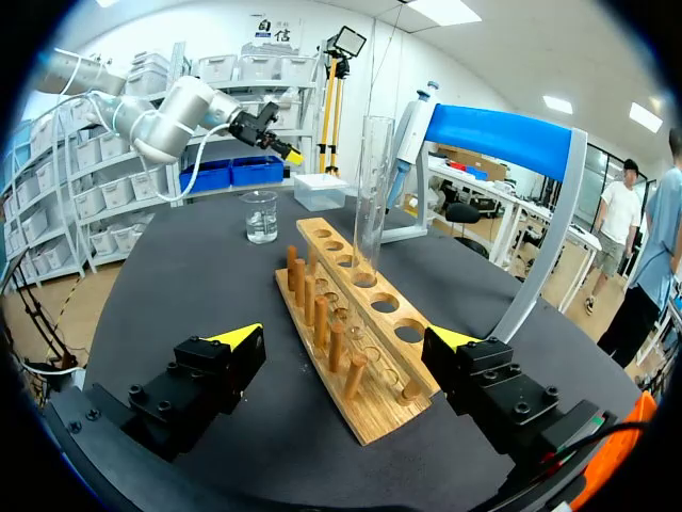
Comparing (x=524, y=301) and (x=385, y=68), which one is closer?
(x=524, y=301)

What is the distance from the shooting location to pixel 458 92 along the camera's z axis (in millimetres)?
2710

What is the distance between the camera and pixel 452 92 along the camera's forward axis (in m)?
2.663

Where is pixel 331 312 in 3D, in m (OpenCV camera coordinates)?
(-0.016, 0.072, 0.250)

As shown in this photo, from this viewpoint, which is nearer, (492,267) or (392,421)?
(392,421)

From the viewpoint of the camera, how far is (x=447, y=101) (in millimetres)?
2715

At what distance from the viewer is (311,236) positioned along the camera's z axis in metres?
0.243

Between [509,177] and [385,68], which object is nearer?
[385,68]

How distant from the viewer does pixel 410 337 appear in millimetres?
234

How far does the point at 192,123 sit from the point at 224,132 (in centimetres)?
12.1

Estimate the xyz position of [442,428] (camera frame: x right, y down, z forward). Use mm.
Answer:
(85, 157, 136)

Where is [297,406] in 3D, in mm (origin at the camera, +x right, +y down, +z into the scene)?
(-41, 135, 155)

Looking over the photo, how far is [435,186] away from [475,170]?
4.477ft

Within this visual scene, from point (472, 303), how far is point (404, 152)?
0.244 m

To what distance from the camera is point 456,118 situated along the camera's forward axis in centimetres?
25.2

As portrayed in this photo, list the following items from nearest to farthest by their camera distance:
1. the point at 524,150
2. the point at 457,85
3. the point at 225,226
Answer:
the point at 524,150 < the point at 225,226 < the point at 457,85

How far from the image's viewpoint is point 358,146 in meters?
2.445

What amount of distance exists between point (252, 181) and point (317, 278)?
1.555 m

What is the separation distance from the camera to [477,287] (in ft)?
1.050

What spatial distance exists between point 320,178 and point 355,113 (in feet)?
6.961

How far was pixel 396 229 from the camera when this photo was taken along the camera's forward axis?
0.455 metres

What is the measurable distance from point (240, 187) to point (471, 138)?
1678 millimetres

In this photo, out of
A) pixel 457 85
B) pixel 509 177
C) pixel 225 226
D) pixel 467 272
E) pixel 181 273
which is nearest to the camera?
pixel 181 273
